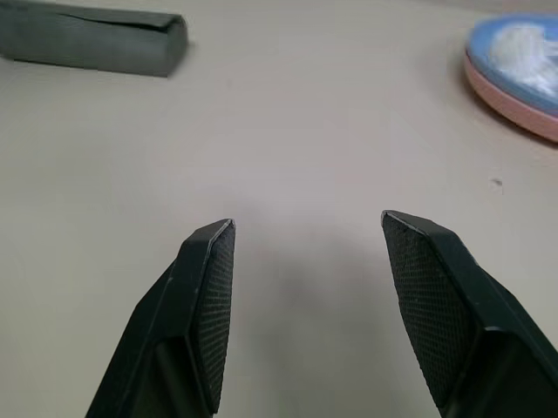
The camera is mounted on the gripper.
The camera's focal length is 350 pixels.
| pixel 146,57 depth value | 11.1 in |
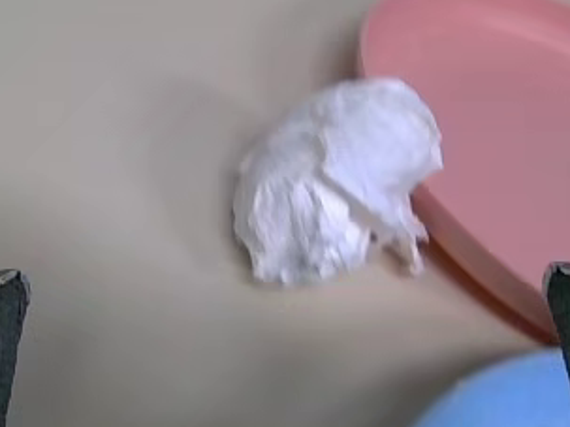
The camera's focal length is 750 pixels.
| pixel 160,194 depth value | 8.4 in |
